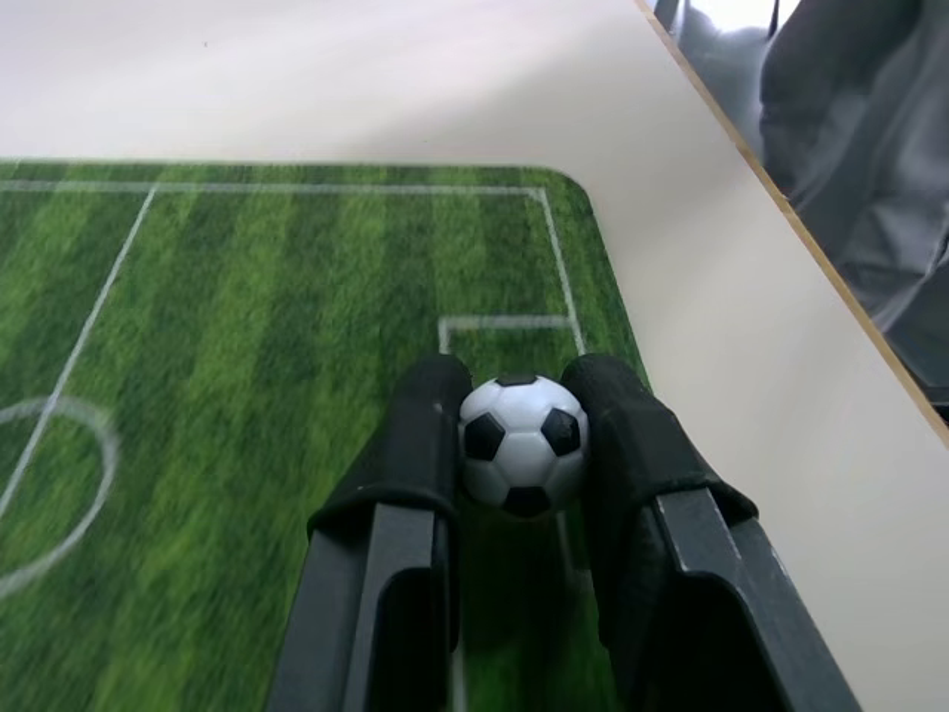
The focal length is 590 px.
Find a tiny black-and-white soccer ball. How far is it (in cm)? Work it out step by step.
Position in the image: (521, 442)
Edges: (521, 381), (530, 517)
Span in pixels = sqrt((530 - 521)^2 + (517 - 381)^2) = 136 px
True span: about 1.9 cm
Depth = focal length * true span / span in pixels = 590 * 1.9 / 136 = 8.2 cm
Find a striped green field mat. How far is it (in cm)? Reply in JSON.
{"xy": [269, 340], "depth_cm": 12.6}
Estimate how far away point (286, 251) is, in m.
0.143
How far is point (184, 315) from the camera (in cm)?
12.9
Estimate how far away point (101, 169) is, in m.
0.162
